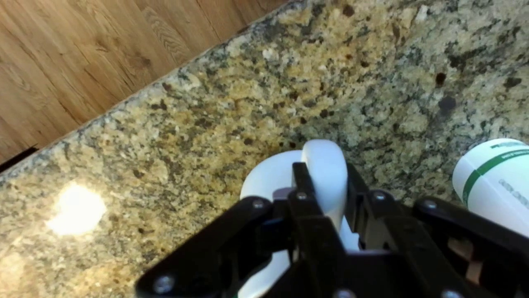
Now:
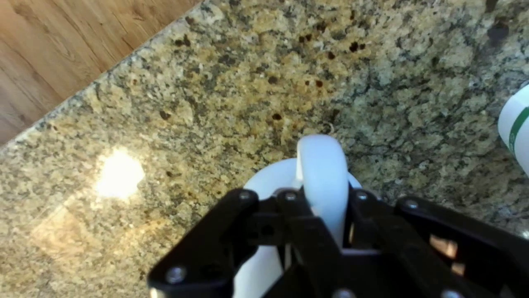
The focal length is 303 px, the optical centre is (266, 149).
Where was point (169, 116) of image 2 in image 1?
[143, 175]
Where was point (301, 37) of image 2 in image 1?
[275, 104]
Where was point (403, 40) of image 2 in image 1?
[367, 108]
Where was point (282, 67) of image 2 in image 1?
[257, 130]
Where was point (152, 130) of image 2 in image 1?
[124, 188]
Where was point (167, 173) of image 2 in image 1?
[139, 230]
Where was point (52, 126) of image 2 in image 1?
[12, 186]
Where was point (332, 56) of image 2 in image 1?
[304, 121]
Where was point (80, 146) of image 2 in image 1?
[43, 205]
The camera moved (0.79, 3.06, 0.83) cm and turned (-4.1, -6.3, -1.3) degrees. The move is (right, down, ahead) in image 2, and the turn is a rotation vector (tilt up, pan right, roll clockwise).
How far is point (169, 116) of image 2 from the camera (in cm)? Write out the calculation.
In image 1: (143, 175)
Lens distortion: small
Without the rotation = (143, 175) rotated by (4.1, 6.3, 1.3) degrees = (180, 150)
Disparity in y = 150 - 116 = 34 px
Pixels from centre = 150 - 149 = 1 px
Depth = (focal length · move down - pixels from centre · move ahead) / disparity = (303 · 3.06 - 1 · 0.83) / 34 = (927.18 - 0.83) / 34 = 926.35 / 34 = 27.2 cm
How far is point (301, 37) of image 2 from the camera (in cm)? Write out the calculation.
In image 1: (275, 104)
Lens distortion: small
Without the rotation = (275, 104) rotated by (4.1, 6.3, 1.3) degrees = (310, 82)
Disparity in y = 82 - 37 = 45 px
Pixels from centre = 82 - 149 = -67 px
Depth = (focal length · move down - pixels from centre · move ahead) / disparity = (303 · 3.06 - (-67) · 0.83) / 45 = (927.18 - (-55.61)) / 45 = 982.79 / 45 = 21.8 cm
